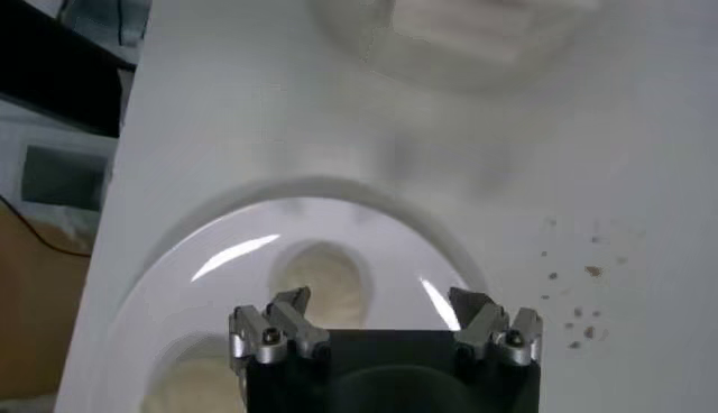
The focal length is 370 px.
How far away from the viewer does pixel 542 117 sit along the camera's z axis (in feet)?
1.185

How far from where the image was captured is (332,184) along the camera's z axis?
0.335m

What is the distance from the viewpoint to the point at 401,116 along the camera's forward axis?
0.349 m

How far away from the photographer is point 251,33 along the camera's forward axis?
0.348 meters

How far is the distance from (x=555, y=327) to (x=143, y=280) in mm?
358

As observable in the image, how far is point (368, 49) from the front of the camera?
35.5 cm

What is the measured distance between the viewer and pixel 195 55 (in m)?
0.340

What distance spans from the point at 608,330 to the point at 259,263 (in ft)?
1.067

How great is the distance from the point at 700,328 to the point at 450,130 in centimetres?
30.3

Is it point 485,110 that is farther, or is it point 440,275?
point 485,110

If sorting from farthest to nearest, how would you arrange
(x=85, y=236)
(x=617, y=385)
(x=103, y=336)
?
1. (x=85, y=236)
2. (x=617, y=385)
3. (x=103, y=336)

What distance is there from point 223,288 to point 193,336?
4.5 centimetres

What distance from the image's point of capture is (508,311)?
1.093 ft

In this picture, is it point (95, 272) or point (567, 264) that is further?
point (567, 264)

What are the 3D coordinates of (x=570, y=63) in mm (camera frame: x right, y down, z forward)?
(211, -147, 372)

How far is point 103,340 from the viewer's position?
0.302m

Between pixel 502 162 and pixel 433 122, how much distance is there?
0.249 ft

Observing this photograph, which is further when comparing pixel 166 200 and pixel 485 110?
pixel 485 110

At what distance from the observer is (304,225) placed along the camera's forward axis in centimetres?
31.0

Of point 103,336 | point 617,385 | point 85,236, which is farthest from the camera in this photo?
point 85,236

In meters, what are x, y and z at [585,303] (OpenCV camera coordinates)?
(0.208, 0.089, 0.341)

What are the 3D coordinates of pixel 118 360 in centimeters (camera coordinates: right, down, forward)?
(-19.0, 11.9, 28.3)

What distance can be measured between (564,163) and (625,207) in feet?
0.241
